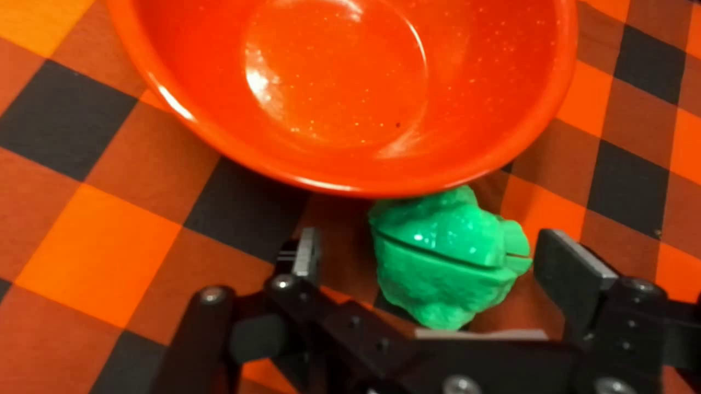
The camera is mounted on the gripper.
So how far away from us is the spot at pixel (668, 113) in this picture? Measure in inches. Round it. Roughly 9 in.
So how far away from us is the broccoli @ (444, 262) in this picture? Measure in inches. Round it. Roughly 5 in.
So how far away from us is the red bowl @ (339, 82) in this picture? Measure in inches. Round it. Roughly 7 in.
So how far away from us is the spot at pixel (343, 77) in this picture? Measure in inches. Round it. Roughly 7 in.
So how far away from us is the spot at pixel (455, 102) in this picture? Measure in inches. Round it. Roughly 7 in.
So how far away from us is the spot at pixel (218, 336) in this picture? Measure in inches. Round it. Roughly 4 in.
